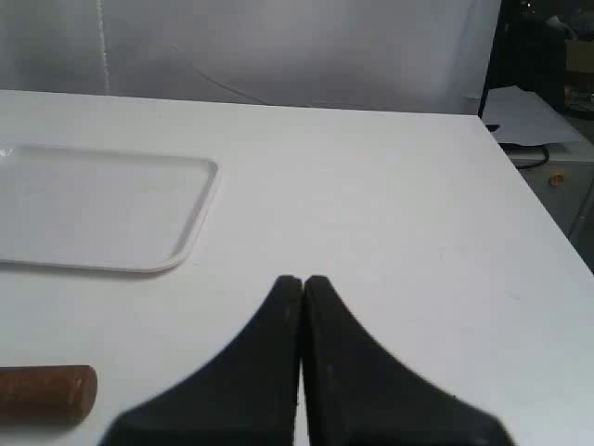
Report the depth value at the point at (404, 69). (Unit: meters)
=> 0.73
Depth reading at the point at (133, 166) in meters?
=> 0.53
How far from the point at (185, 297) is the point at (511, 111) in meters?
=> 1.14
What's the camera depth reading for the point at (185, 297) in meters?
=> 0.37
